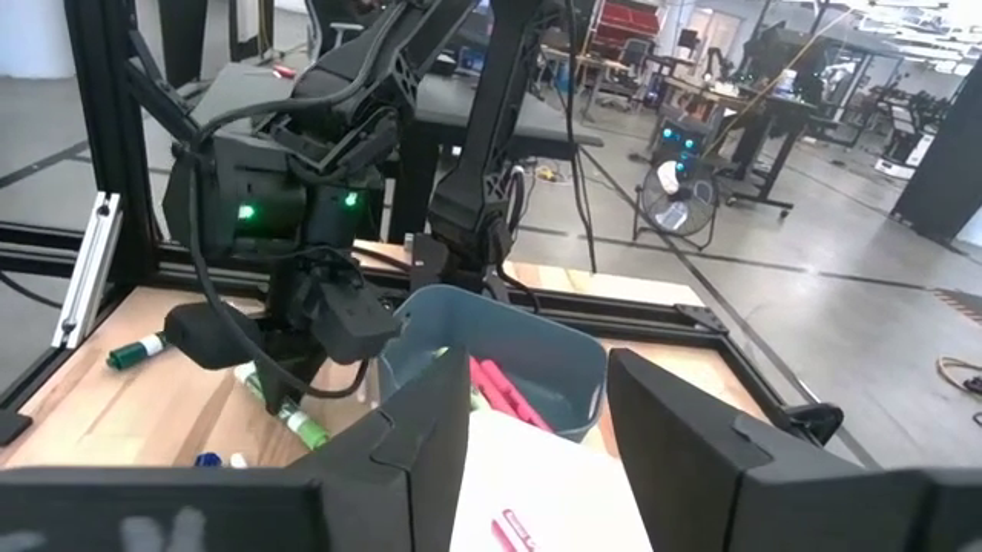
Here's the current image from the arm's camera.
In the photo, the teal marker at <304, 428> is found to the left of the gripper.
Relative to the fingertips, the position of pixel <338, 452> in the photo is lower.
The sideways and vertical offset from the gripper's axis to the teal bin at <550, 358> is 46 millimeters to the right and 204 millimeters down.
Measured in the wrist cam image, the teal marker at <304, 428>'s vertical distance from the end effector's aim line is 207 millimeters down.
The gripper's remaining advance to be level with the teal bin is 360 millimeters.
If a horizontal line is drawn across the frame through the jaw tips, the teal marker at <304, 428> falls below it.
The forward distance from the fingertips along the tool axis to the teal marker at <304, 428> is 246 millimeters.
